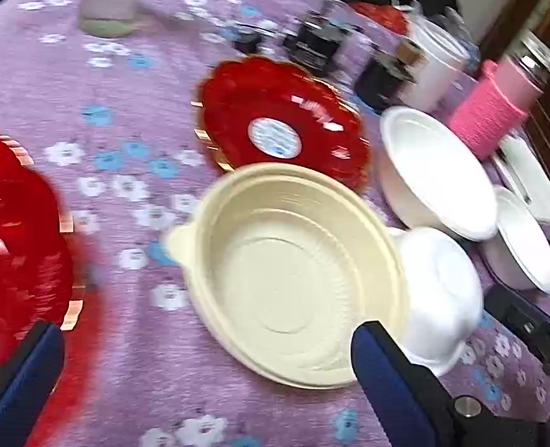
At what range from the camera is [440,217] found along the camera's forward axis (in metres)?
0.307

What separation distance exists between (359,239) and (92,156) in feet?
0.654

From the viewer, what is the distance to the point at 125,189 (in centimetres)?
25.2

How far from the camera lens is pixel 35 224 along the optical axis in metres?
0.178

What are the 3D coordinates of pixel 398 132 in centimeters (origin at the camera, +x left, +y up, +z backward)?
(-12.5, 8.9, -36.9)

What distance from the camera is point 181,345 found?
0.688 ft

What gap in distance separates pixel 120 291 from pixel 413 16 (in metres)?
1.363

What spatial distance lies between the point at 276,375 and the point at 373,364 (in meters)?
0.091

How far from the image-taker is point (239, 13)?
0.455 m

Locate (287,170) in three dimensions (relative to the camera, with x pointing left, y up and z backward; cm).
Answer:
(-0.8, 3.5, -25.8)

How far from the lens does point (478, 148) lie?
1.581 ft

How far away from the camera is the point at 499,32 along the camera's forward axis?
137.8 cm

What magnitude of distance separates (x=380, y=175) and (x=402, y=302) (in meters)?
0.143

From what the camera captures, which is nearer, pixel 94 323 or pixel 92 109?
pixel 94 323

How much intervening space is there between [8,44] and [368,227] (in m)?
0.356

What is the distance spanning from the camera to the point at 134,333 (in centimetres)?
20.1

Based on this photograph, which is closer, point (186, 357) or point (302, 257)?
point (186, 357)

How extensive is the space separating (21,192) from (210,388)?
152 mm

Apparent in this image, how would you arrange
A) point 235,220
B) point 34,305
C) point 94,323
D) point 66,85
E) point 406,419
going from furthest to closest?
1. point 66,85
2. point 235,220
3. point 94,323
4. point 34,305
5. point 406,419

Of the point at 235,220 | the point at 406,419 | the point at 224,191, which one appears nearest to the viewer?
the point at 406,419

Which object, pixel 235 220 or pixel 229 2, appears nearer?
pixel 235 220

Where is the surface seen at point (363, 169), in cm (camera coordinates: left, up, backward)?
(-7.6, 4.5, -32.7)

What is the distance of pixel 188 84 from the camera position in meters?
0.343
